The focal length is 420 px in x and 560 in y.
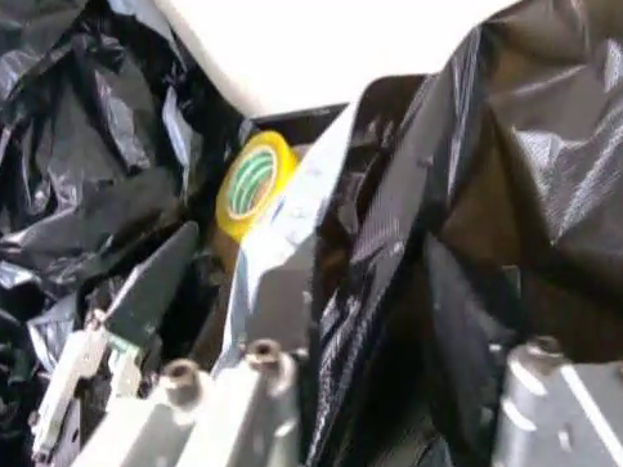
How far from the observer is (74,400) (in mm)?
205

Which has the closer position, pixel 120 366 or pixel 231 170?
pixel 120 366

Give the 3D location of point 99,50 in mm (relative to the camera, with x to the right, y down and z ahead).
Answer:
(-258, -167, 525)

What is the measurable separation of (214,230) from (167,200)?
0.241ft

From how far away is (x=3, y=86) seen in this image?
0.486 metres

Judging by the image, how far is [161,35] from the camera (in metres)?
0.582

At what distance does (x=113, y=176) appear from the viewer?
1.596 feet

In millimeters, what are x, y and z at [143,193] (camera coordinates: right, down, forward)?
(-191, -34, 483)

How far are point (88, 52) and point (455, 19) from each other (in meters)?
0.425

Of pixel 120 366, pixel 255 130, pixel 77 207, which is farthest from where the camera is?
pixel 255 130

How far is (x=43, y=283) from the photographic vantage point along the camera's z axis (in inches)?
17.69

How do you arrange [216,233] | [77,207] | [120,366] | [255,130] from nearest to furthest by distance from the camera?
1. [120,366]
2. [77,207]
3. [216,233]
4. [255,130]

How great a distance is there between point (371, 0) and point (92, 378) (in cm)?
39.0

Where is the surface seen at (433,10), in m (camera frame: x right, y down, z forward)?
(0.127, -0.174, 0.437)

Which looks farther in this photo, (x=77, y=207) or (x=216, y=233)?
(x=216, y=233)

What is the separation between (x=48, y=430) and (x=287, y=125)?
0.537 m

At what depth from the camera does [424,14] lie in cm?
44.5

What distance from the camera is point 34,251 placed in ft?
1.430

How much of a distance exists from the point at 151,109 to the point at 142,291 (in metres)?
0.344

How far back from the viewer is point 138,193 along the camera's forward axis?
0.478m

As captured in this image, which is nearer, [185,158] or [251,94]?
[185,158]

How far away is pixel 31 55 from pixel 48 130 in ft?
0.219

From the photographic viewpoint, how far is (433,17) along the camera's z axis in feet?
1.450
